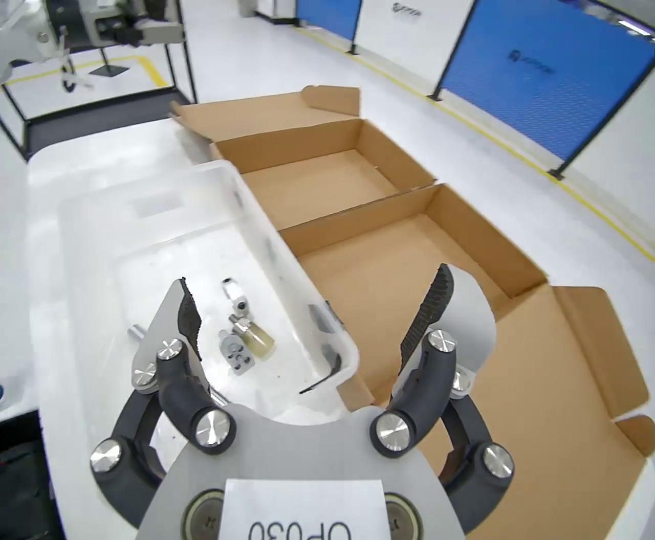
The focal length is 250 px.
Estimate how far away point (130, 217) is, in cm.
30.8
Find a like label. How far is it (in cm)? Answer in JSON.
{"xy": [301, 511], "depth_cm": 4.7}
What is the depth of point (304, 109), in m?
0.50
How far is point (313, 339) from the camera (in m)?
0.30
